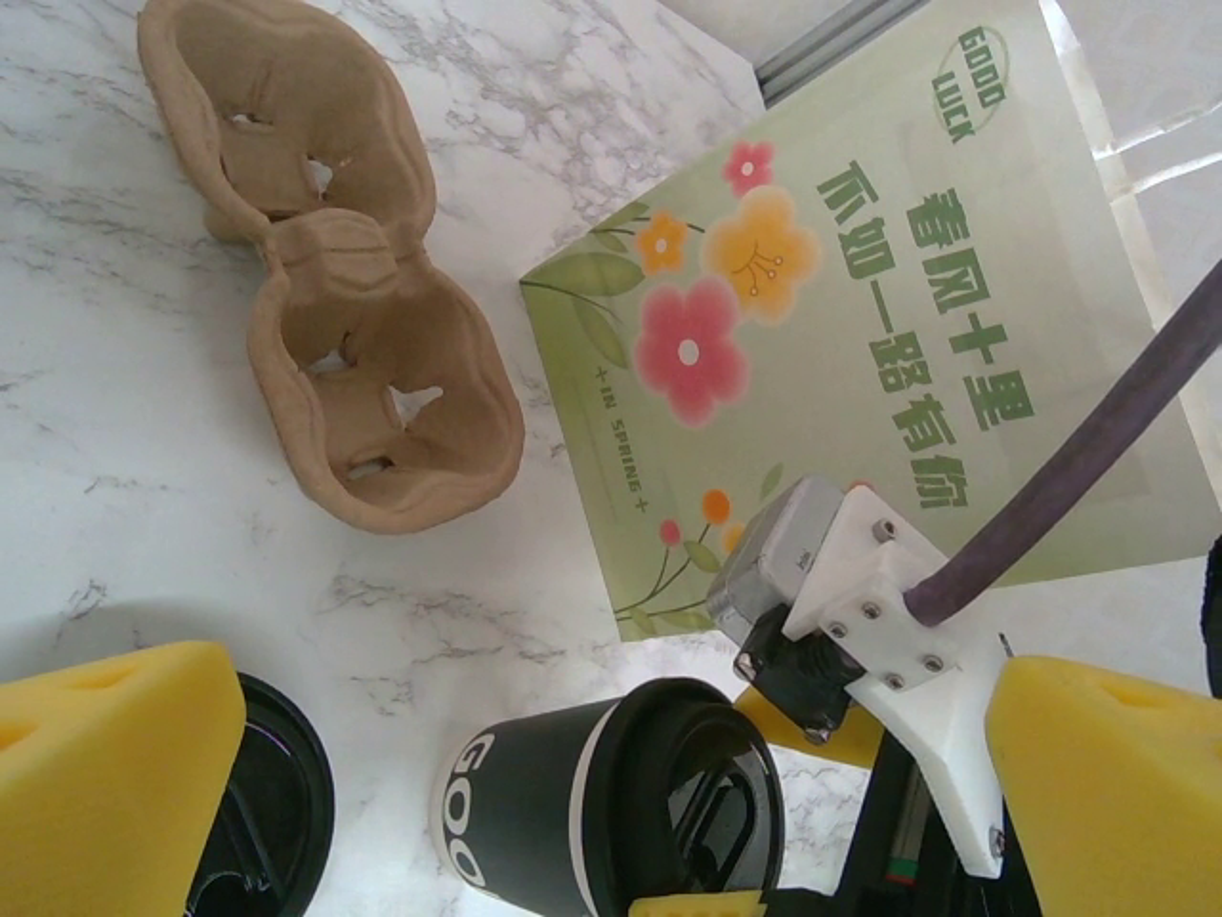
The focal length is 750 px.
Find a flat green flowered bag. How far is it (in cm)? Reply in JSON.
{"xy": [860, 325], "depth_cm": 29.0}
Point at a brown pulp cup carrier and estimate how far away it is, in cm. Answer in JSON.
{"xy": [325, 287], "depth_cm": 27.2}
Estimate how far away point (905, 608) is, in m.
0.149
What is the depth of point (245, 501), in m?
0.276
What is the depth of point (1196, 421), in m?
0.233
